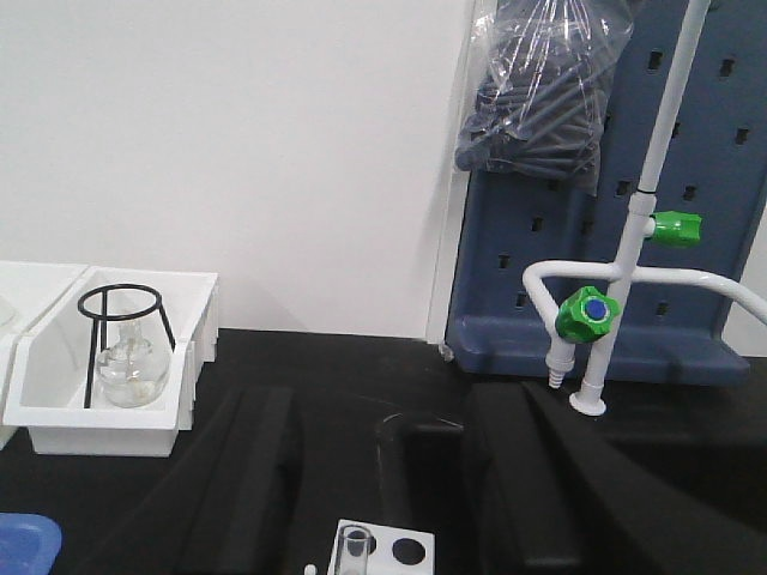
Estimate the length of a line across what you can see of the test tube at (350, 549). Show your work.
Physical span ≈ 2.2 cm
Endpoints: (336, 548), (368, 552)
Apparent span = √((368 − 336)² + (552 − 548)²) = 32 px
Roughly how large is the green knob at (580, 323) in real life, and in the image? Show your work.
Physical span ≈ 4.9 cm
Endpoints: (569, 342), (600, 294)
Apparent span = √((600 − 569)² + (342 − 294)²) = 57 px
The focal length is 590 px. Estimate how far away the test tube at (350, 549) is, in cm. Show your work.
Distance from the camera = focal length × physical span / apparent span = 590 × 2.2 / 32 = 40.6 cm
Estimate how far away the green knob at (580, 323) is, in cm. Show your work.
Distance from the camera = focal length × physical span / apparent span = 590 × 4.9 / 57 = 50.7 cm
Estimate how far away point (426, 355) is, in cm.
83.1
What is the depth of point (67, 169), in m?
0.749
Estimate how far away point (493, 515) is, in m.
0.089
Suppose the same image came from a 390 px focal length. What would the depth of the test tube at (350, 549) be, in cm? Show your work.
Distance from the camera = focal length × physical span / apparent span = 390 × 2.2 / 32 = 26.8 cm
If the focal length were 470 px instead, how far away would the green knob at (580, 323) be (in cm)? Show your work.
Distance from the camera = focal length × physical span / apparent span = 470 × 4.9 / 57 = 40.4 cm
